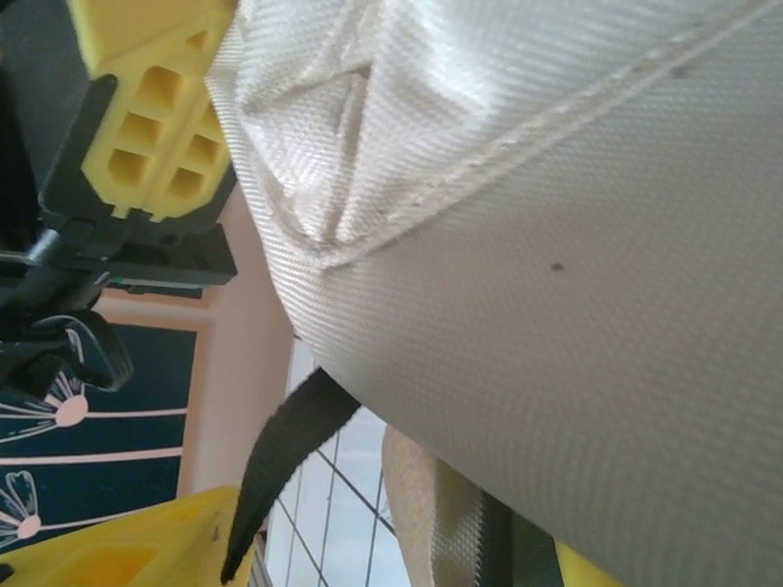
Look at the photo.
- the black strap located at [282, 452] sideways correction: left by 2 centimeters
